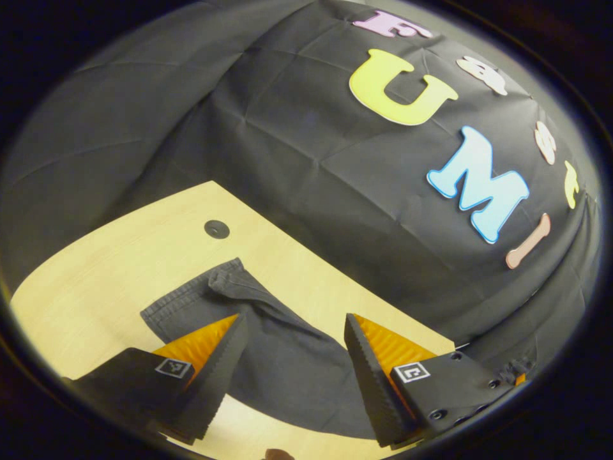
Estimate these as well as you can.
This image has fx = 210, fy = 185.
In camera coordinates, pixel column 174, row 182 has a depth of 98.5cm.
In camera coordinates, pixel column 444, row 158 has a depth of 54.5cm.
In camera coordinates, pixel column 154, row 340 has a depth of 19.6cm.
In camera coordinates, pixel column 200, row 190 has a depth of 53.4cm.
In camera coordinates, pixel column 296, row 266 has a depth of 52.2cm.
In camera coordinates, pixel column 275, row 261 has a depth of 49.1cm.
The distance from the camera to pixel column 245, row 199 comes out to 83.7cm.
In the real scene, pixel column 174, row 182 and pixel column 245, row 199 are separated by 55.9cm, point to point.
